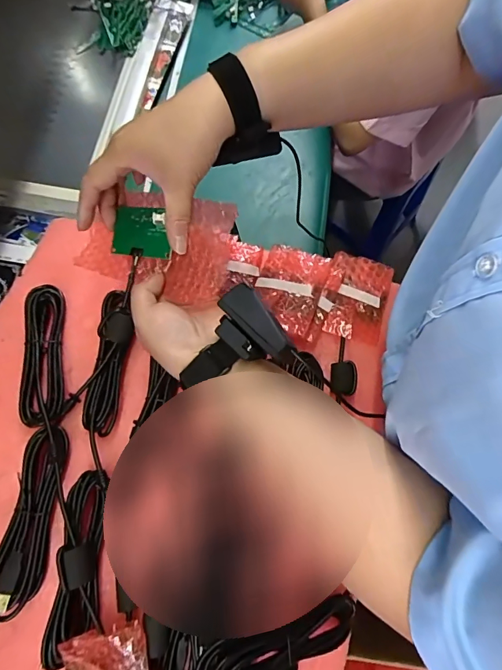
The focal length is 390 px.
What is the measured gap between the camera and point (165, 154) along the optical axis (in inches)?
11.79

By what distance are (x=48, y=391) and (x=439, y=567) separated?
358mm

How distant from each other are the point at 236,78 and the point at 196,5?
0.63 m

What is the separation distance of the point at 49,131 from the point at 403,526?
0.77 metres

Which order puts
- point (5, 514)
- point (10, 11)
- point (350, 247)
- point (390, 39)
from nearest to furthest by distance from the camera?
point (390, 39) < point (5, 514) < point (10, 11) < point (350, 247)

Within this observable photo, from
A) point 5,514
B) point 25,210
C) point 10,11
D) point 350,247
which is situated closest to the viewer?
point 5,514

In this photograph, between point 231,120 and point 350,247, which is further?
point 350,247

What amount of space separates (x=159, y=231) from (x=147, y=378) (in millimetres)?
152

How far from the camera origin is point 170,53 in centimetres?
71.8

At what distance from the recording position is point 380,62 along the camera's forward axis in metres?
0.30

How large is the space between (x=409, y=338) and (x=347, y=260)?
0.520 ft

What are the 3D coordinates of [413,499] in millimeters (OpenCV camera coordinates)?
(101, 102, 242)

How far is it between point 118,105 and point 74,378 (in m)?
0.53

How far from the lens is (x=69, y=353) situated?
417 mm

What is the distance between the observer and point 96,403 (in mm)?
381

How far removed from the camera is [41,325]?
410 millimetres

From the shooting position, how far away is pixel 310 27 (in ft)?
0.96

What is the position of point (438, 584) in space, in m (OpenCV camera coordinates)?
(0.099, 0.132, 0.206)

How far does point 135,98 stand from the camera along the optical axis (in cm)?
68.0

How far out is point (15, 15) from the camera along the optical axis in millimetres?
730

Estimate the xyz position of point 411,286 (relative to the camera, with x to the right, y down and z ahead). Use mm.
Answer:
(132, -40, 320)

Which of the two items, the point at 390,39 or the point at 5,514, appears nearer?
the point at 390,39

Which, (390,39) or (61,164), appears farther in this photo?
(61,164)
